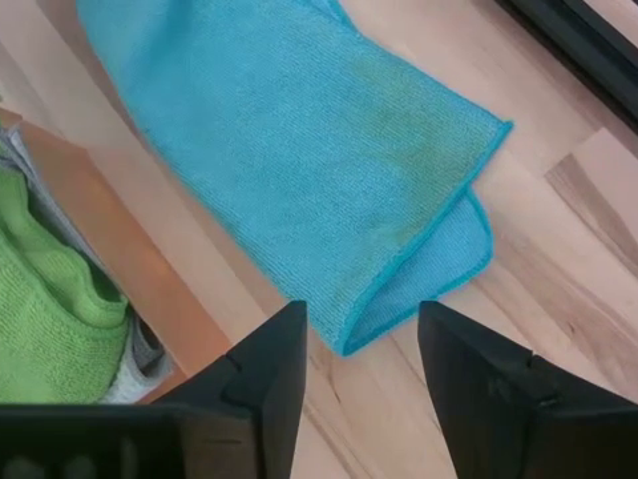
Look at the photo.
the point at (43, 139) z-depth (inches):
10.8
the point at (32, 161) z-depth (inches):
9.7
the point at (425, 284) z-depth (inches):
9.8
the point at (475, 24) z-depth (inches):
9.8
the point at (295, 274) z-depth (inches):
10.4
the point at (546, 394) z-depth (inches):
2.4
